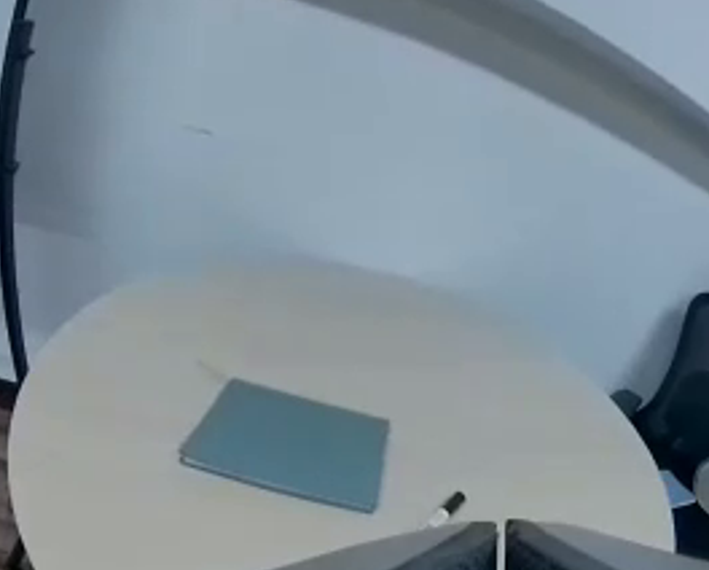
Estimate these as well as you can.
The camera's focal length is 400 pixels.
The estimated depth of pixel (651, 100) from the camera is 940 mm.
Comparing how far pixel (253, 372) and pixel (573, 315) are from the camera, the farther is pixel (573, 315).
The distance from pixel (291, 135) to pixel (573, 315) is 1002 mm.
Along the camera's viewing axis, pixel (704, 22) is 725 mm out.
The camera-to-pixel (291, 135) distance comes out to 1049 mm.
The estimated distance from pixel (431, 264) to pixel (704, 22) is 1044 mm.
